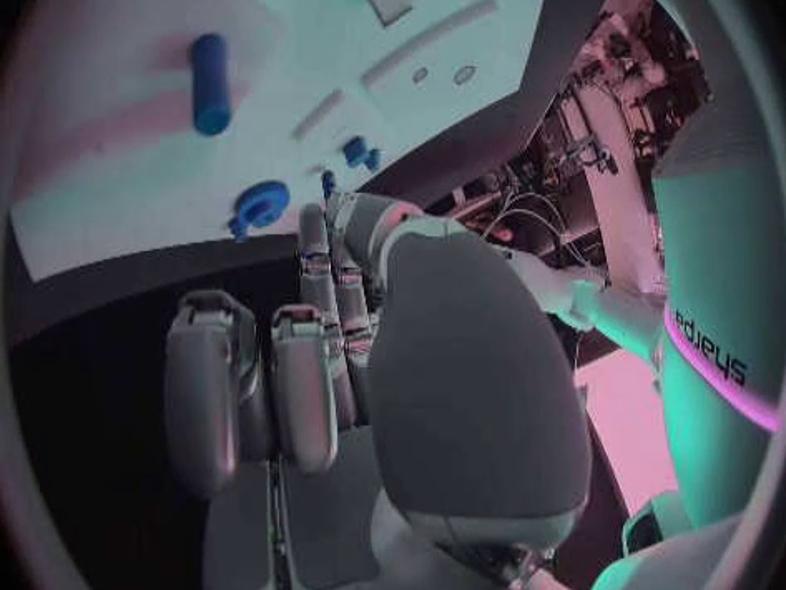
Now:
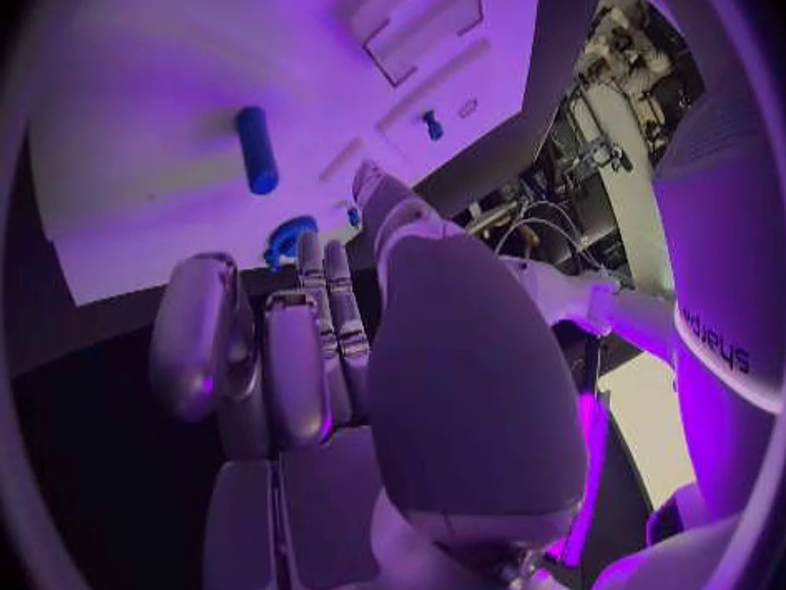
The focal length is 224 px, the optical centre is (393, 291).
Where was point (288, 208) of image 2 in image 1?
[255, 170]
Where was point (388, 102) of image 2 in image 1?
[375, 49]
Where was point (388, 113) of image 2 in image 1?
[374, 65]
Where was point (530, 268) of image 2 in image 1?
[515, 258]
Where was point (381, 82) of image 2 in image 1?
[369, 19]
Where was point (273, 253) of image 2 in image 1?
[239, 222]
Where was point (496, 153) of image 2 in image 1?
[486, 134]
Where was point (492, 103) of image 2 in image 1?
[490, 76]
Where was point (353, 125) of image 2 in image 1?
[333, 74]
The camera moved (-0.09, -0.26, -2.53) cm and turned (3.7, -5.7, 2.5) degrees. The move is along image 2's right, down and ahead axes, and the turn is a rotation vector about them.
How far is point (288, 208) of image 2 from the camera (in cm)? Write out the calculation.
In image 1: (255, 170)
Lens distortion: too large to triangulate
Estimated depth ≈ 20.8 cm
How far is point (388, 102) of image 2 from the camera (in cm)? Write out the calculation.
In image 1: (375, 49)
Lens distortion: too large to triangulate
Estimated depth ≈ 15.2 cm
